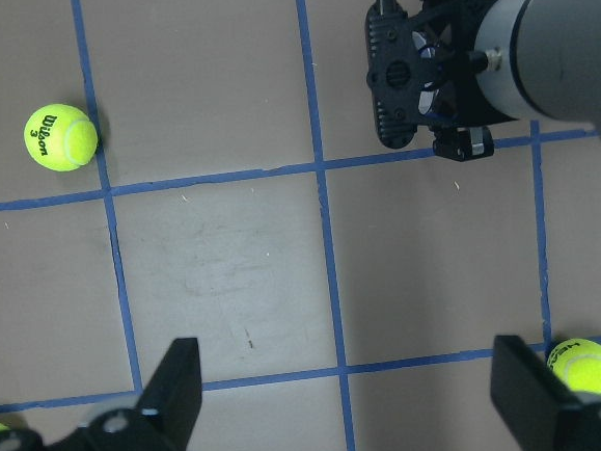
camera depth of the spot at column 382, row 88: 11.8 in
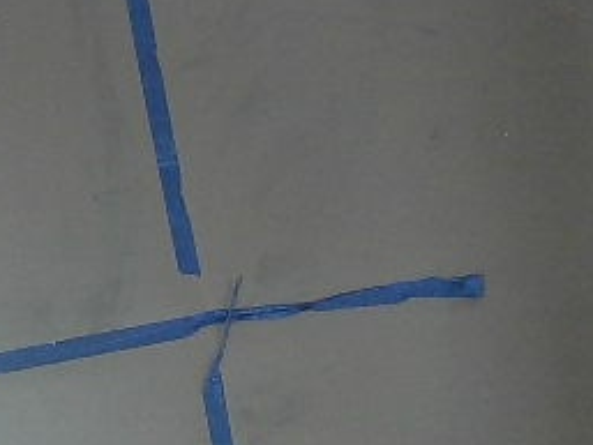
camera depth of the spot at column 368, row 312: 20.2 in
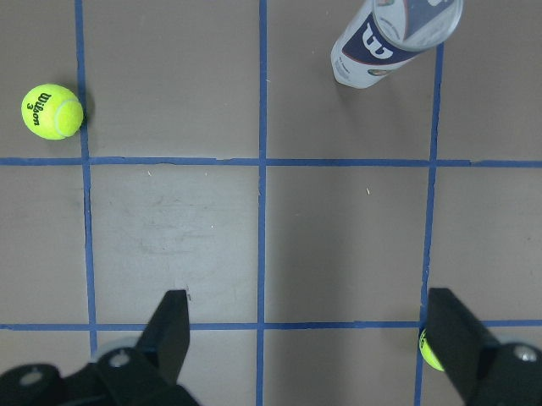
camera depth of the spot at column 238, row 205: 21.6 in
